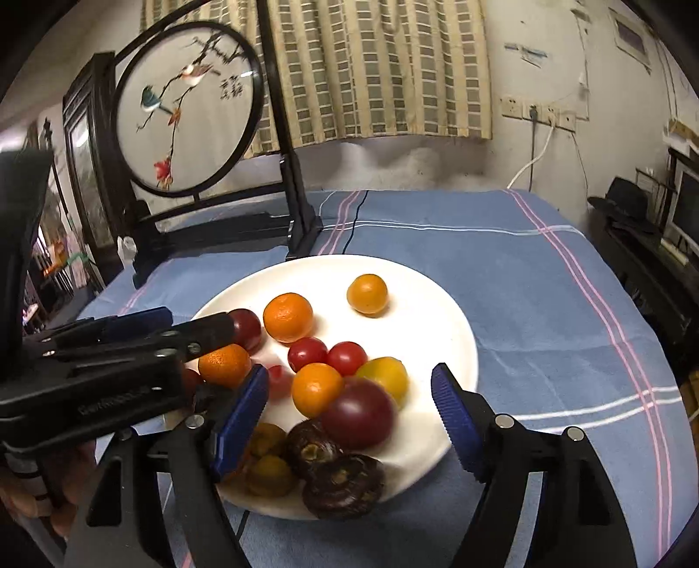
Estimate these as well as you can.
I wonder if the spot at pixel [475, 409] is further away from the camera than the spot at pixel [471, 234]. nope
Depth reading at the spot at pixel [474, 329]? (Unit: centimeters) No need to be exact. Reply in plain English. About 23 cm from the camera.
How much distance separates the camera from the spot at pixel [349, 355]? (Unit: centimeters) No need to be exact. Reply in plain English. I'd estimate 19 cm.
